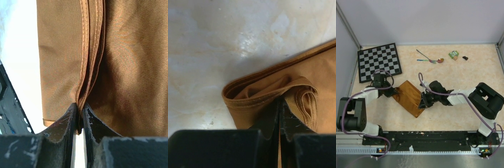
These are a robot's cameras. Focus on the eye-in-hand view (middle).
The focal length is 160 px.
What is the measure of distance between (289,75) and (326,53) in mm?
49

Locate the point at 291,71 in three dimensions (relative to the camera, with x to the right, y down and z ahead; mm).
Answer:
(38, -12, 145)

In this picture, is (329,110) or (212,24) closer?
(212,24)

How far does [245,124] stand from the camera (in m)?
0.135

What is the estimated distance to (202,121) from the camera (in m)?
0.139

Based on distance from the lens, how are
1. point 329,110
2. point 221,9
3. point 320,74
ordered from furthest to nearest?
1. point 329,110
2. point 320,74
3. point 221,9

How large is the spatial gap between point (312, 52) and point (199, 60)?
0.102m

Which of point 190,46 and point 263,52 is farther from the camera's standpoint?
point 263,52

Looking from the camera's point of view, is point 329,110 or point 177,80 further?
point 329,110

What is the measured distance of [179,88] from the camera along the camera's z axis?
11.8 cm

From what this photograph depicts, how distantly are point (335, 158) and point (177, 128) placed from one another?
131 millimetres

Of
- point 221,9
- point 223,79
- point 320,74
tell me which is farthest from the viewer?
point 320,74

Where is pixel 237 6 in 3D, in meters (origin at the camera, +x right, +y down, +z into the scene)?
(-0.009, -0.051, 0.104)

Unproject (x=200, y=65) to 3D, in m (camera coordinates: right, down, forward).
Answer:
(-0.035, -0.013, 0.115)

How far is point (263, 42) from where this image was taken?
0.404 ft

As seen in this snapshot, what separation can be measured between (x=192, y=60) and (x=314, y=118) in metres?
0.128

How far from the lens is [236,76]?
13.0 centimetres

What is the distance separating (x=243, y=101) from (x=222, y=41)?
46 mm

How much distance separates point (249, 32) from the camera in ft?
0.380

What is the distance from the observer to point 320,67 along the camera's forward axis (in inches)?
6.19

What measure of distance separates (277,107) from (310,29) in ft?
0.254

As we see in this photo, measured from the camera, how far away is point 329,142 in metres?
0.029

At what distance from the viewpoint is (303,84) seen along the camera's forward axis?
0.445ft
